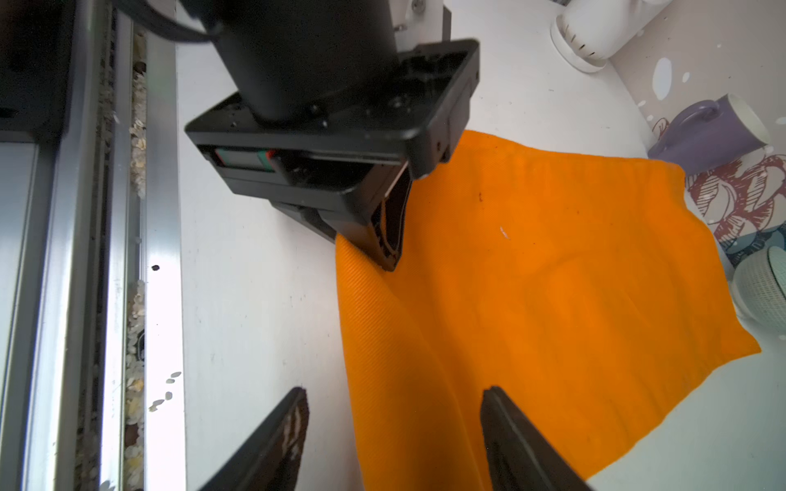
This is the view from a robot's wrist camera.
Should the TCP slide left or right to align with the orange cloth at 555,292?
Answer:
Confirmed: right.
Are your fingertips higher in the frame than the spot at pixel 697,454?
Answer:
Yes.
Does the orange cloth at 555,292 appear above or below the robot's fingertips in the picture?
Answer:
In the picture, the orange cloth at 555,292 is above the robot's fingertips.
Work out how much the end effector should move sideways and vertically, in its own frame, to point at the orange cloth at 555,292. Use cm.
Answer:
You'd move 14.2 centimeters to the right and 5.8 centimeters down.
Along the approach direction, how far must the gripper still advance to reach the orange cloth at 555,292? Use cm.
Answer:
13.9 centimeters in the pointing direction.
